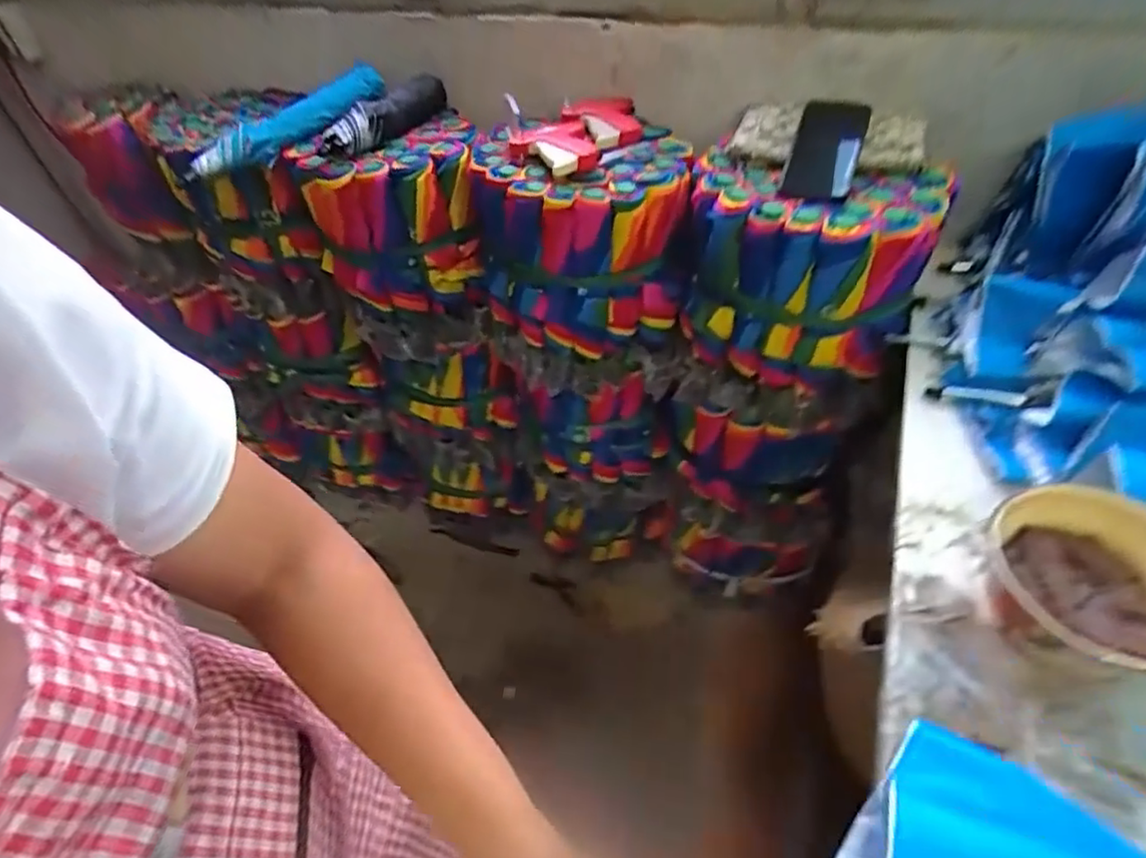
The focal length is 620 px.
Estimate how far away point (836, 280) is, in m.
0.69
